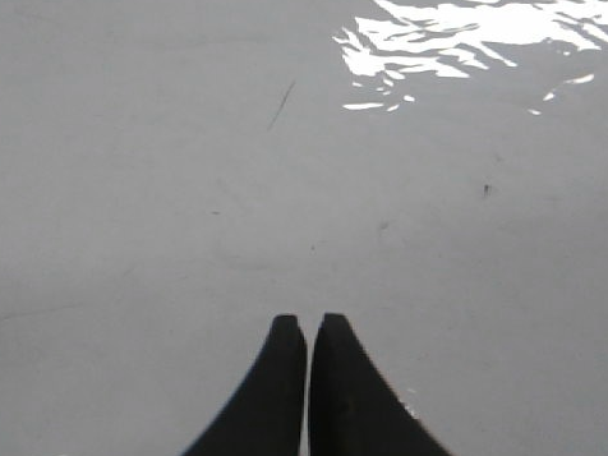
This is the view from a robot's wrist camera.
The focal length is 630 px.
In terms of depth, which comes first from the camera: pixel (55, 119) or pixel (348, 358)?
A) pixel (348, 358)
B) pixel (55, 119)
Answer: A
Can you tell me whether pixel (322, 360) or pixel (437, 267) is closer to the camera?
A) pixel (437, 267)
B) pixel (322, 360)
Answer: B
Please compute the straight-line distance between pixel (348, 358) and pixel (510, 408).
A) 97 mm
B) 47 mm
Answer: A
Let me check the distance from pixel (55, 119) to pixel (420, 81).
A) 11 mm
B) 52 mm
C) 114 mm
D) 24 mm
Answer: C
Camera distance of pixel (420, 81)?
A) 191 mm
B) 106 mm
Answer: A
